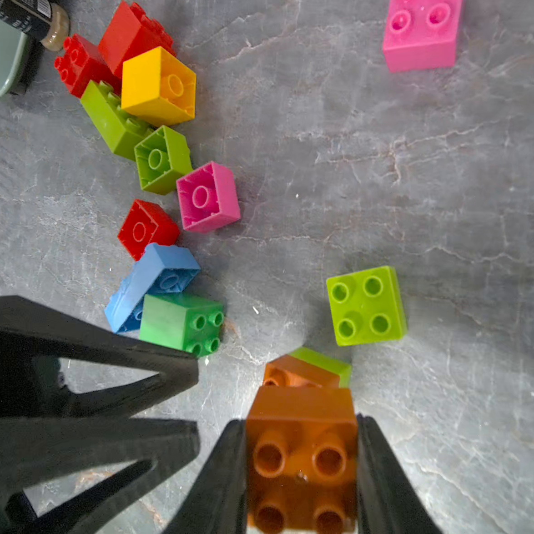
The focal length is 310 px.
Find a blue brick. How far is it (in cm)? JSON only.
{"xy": [167, 267], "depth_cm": 19.2}
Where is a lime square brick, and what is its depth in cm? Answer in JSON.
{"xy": [367, 311], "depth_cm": 14.4}
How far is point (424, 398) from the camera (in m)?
0.149
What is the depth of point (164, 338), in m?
0.186
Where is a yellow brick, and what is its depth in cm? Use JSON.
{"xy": [158, 98], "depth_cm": 20.0}
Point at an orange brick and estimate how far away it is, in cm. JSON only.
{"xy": [288, 371], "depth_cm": 14.1}
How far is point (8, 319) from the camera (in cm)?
11.2
